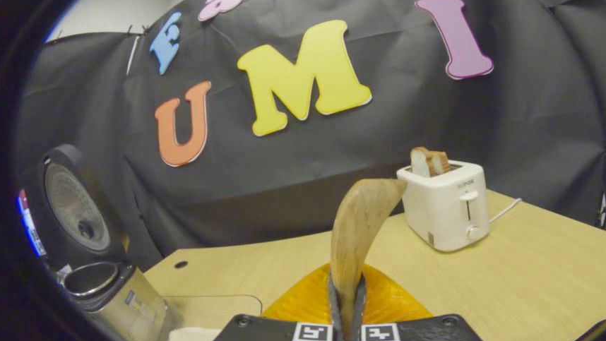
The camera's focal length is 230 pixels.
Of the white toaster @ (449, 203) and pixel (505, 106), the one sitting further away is pixel (505, 106).
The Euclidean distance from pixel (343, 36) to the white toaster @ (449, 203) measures 54 cm.
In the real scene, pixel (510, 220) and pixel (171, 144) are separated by 112 cm, point to point.
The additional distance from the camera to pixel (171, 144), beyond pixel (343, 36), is 30 cm.
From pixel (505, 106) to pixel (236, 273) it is 87 cm.
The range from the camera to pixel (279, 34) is 60 cm.
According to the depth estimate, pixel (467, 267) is 28 cm from the camera.
